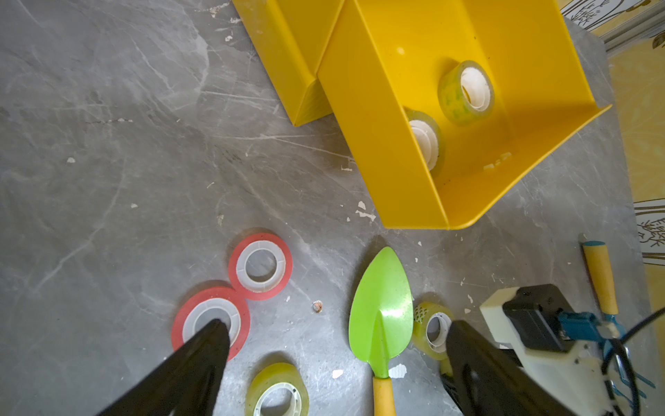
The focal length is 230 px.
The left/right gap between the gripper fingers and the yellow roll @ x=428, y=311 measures 96 mm right.
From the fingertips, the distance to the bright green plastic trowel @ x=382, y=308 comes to 155 mm.
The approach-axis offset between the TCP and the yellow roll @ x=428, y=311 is 101 mm.
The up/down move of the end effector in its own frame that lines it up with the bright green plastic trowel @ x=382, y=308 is 107 mm down.
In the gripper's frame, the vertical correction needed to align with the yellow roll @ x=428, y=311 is 111 mm down.
